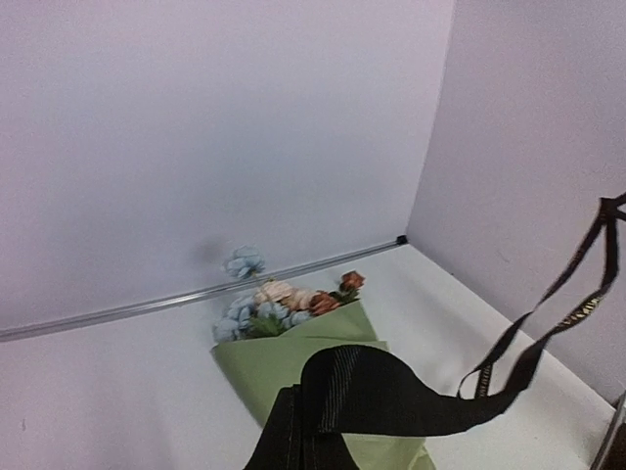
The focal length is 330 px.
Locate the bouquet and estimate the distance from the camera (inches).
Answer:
[259, 357], 18.1 inches
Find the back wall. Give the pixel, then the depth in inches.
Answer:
[196, 147], 20.3 inches
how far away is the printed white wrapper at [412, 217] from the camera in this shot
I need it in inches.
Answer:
Not found.
